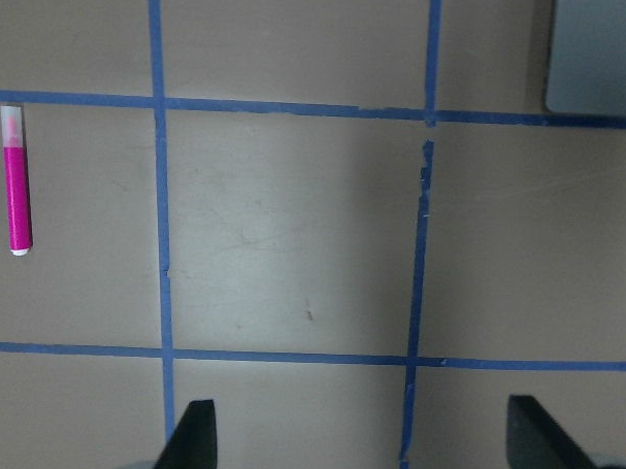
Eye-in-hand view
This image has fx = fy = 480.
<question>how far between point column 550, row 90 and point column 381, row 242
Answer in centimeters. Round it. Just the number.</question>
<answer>20</answer>
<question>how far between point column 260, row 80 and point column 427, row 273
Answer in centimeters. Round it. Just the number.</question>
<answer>24</answer>
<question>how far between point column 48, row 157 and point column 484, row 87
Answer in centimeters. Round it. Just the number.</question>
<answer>40</answer>
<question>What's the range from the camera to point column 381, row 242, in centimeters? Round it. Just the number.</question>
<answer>45</answer>
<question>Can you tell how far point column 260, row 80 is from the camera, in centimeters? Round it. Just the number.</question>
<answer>42</answer>
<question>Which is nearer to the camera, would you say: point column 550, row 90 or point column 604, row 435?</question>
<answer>point column 550, row 90</answer>
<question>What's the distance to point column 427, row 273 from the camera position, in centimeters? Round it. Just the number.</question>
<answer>46</answer>
